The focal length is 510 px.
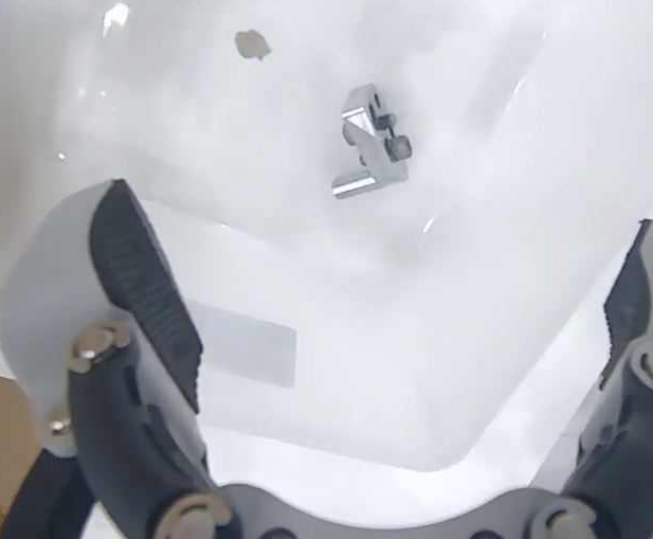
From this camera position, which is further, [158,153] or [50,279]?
[158,153]

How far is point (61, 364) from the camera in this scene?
0.296 ft

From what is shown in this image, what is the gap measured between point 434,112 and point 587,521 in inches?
7.27

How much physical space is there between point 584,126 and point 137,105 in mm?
199

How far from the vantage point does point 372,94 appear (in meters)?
0.208

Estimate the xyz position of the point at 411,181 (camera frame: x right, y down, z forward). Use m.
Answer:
(0.040, -0.041, 0.236)

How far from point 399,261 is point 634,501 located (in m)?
0.193

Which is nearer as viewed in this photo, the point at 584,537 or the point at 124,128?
the point at 584,537

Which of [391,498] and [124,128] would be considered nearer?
[124,128]

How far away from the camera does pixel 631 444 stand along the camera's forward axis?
7.5cm

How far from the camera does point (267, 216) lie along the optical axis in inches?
9.50

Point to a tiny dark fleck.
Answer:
(252, 45)

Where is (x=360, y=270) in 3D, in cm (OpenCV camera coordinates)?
(1.7, 0.0, 25.8)

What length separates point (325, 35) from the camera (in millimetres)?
196

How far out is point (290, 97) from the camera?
8.27 inches

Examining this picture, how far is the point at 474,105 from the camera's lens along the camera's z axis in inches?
8.52

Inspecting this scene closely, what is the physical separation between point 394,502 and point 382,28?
316mm

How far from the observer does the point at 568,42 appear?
20.2 cm
